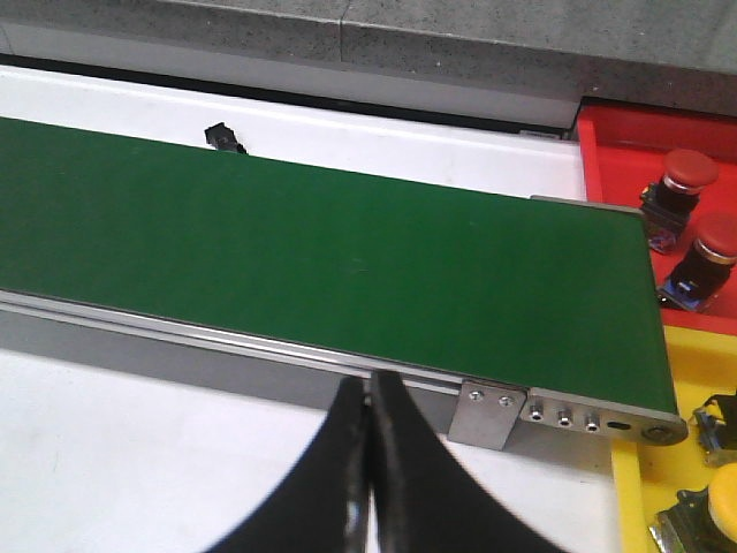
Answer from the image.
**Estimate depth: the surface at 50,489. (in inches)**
12.6 inches

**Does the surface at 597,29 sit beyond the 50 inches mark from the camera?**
nope

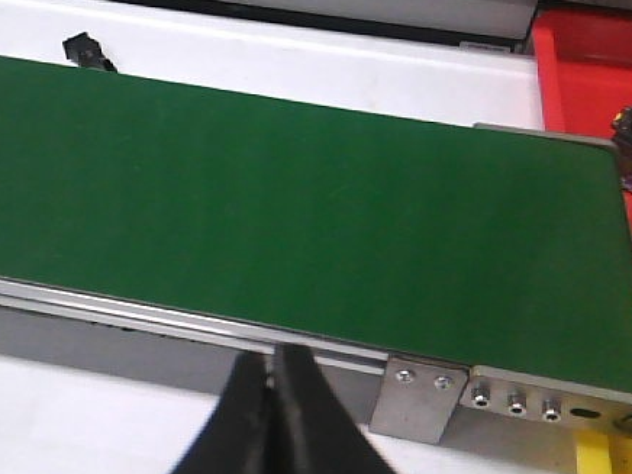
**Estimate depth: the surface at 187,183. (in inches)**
13.9 inches

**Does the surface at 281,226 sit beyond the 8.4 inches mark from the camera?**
yep

